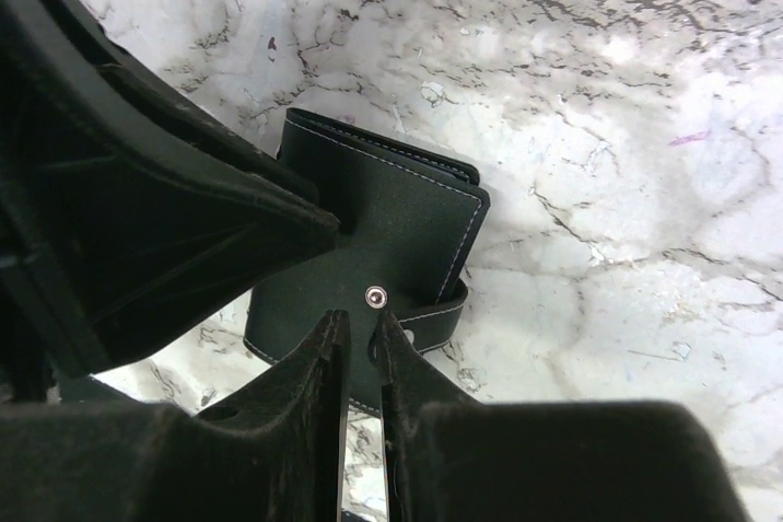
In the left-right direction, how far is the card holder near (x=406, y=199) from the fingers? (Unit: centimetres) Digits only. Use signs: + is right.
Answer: 1.5
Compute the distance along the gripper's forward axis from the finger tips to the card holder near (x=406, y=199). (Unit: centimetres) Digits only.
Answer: 4.0
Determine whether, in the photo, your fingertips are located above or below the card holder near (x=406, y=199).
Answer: below
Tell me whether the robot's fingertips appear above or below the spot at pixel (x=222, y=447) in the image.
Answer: above
